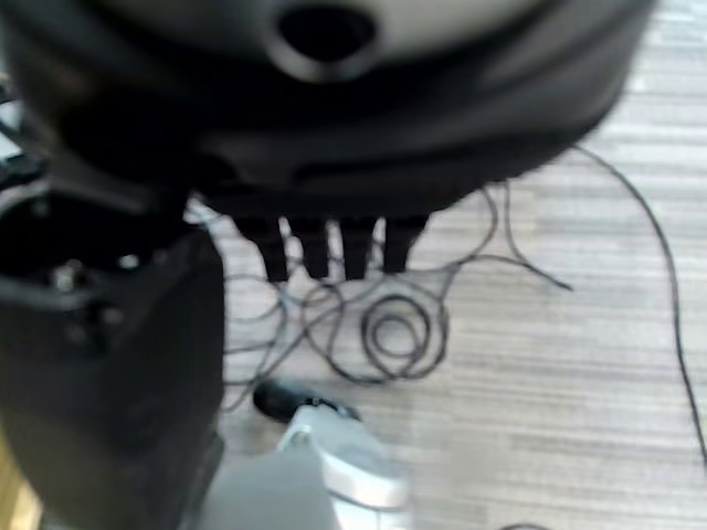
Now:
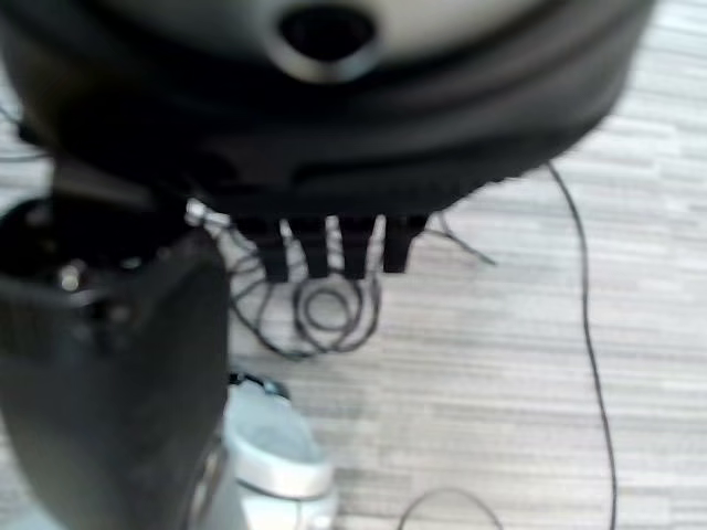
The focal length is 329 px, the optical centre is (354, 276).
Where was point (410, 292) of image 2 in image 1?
[479, 318]
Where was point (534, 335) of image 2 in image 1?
[619, 362]
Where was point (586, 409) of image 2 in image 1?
[683, 443]
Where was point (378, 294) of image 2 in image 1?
[446, 321]
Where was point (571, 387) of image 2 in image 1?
[666, 418]
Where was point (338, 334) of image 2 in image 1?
[406, 360]
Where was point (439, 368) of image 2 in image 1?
[514, 396]
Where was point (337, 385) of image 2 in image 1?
[409, 412]
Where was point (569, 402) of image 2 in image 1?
[664, 436]
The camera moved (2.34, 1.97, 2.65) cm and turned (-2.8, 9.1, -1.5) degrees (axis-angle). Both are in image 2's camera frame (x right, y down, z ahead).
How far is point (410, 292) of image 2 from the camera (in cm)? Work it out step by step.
In image 1: (479, 318)
Lens distortion: small
Without the rotation = (479, 318) rotated by (2.8, -9.1, 1.5) degrees = (421, 303)
Parallax in x = 421 - 410 = 11 px
Pixels from centre = 421 - 354 = 67 px
Depth = (focal length × move right - pixels from centre × move ahead) / parallax = (329 × 2.34 - 67 × 2.65) / 11 = (769.86 - 177.55) / 11 = 592.31 / 11 = 53.8 cm
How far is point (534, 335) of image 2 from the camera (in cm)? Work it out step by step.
In image 1: (619, 362)
Lens distortion: small
Without the rotation = (619, 362) rotated by (2.8, -9.1, 1.5) degrees = (538, 343)
Parallax in y = 343 - 335 = 8 px, too small to triangulate
Depth ≈ 53.5 cm
